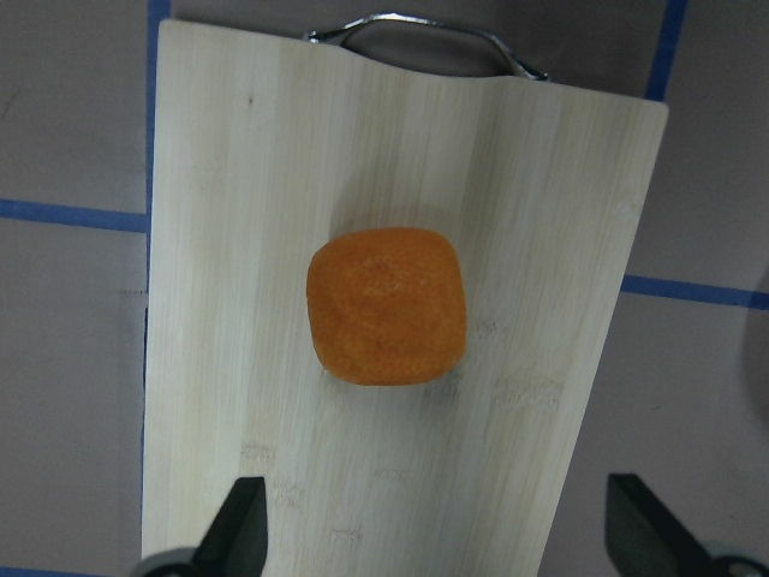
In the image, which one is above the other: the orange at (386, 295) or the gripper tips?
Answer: the orange at (386, 295)
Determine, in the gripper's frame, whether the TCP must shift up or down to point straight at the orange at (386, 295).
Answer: up
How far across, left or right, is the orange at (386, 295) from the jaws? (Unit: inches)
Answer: left 0.5 inches
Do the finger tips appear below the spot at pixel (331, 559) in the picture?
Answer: no
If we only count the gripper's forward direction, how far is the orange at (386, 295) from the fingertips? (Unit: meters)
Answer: 0.043 meters
